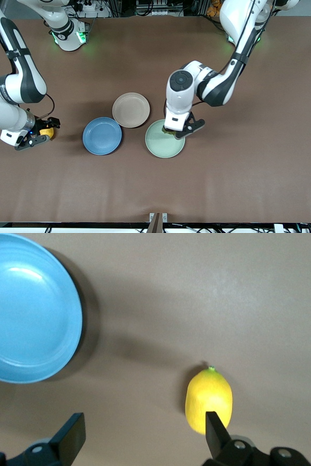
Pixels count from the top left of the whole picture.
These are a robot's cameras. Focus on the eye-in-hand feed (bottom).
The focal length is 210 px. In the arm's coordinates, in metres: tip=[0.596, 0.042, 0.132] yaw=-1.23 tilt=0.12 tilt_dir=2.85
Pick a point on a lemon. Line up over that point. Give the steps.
Lemon: at (208, 394)
Going straight down, the gripper lands at: (157, 361)
Offset right in the picture ≈ 0.065 m
Offset up in the picture ≈ -0.026 m
Picture right, in the arm's axes = (cos(yaw), sin(yaw)) = (cos(-1.23), sin(-1.23)) = (0.334, -0.942)
Picture up, in the arm's axes = (-sin(yaw), cos(yaw)) = (0.942, 0.334)
Move = offset right × picture right + offset up × picture up = 0.065 × (0.334, -0.942) + (-0.026) × (0.942, 0.334) = (-0.003, -0.070) m
New position = tip + move = (0.596, 0.042) + (-0.003, -0.070) = (0.593, -0.028) m
Distance to move = √((-0.003)² + (-0.070)²) = 0.070 m
Lined up to begin with (within 0.02 m)? 0.070 ≥ 0.02, so no
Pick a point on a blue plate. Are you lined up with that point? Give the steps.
Blue plate: at (25, 307)
Going straight down, the gripper lands at: (157, 361)
Offset right in the picture ≈ -0.184 m
Offset up in the picture ≈ 0.079 m
Picture right, in the arm's axes = (cos(yaw), sin(yaw)) = (cos(-1.23), sin(-1.23)) = (0.334, -0.942)
Picture up, in the arm's axes = (-sin(yaw), cos(yaw)) = (0.942, 0.334)
Move = offset right × picture right + offset up × picture up = -0.184 × (0.334, -0.942) + 0.079 × (0.942, 0.334) = (0.013, 0.200) m
New position = tip + move = (0.596, 0.042) + (0.013, 0.200) = (0.609, 0.242) m
Distance to move = √(0.013² + 0.200²) = 0.200 m
Lined up (within 0.02 m)? 0.200 ≥ 0.02, so no
